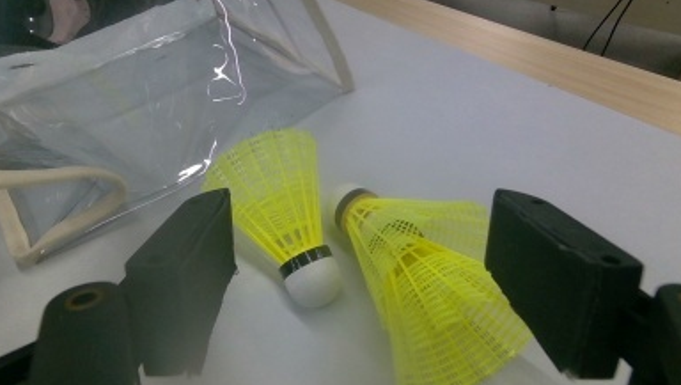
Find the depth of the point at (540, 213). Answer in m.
about 0.09 m
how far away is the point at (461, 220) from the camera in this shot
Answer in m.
about 0.16 m
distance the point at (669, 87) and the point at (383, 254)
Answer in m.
about 0.31 m
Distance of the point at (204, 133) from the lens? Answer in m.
about 0.28 m
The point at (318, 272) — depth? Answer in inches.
about 7 in
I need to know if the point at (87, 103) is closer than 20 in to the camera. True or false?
true
